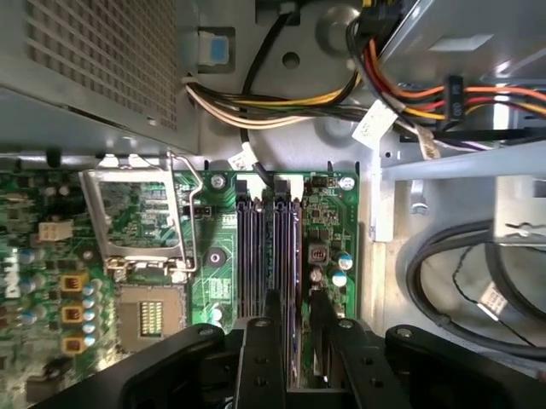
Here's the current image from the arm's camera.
Input: From the camera's point of view, is the thin green ram stick seen at <294, 328> more than 9 cm away?
Output: yes
Input: what is the distance from camera to pixel <482, 71> minus the distance to pixel <367, 382>
Output: about 8.1 cm
Input: What is the distance between the camera and pixel <23, 25>?
Output: about 6.4 cm
Input: I wonder if pixel <227, 360> is further away from the camera than pixel <307, 369>.
Output: no
Input: Pixel <340, 42> — depth?
Output: about 19.4 cm
Input: Guess how far pixel <104, 300> is from the lens.
Output: about 19.7 cm
Input: If you measured straight from pixel <482, 71> to the thin green ram stick seen at <294, 328> with a ruler, what would you get?
Output: about 15.8 cm
